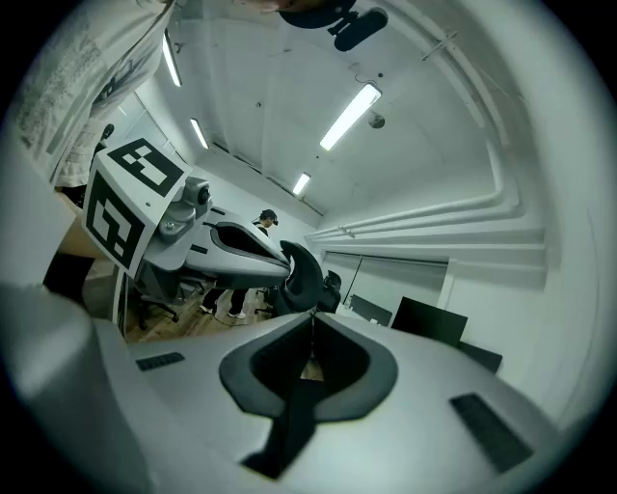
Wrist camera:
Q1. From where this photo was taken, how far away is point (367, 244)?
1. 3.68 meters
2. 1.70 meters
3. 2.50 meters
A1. 3

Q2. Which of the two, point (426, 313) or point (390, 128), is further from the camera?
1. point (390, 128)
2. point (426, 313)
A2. 1

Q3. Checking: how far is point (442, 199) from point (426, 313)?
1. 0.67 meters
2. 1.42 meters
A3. 2

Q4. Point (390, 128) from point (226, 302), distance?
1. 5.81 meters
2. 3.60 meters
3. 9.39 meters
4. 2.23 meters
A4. 2

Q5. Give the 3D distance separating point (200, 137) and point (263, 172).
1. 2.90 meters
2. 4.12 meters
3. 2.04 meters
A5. 3

